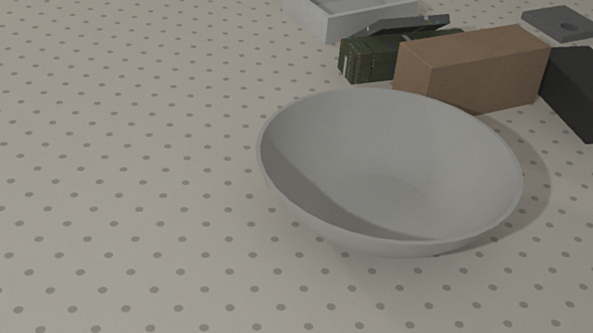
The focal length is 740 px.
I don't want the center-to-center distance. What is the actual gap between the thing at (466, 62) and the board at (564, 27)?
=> 12 centimetres
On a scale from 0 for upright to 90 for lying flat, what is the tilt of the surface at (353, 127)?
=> 41 degrees
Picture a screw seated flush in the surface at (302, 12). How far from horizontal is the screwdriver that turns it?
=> 0 degrees
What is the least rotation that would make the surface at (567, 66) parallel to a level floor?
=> 0 degrees
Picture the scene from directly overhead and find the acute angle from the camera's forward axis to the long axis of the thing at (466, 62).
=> 61 degrees
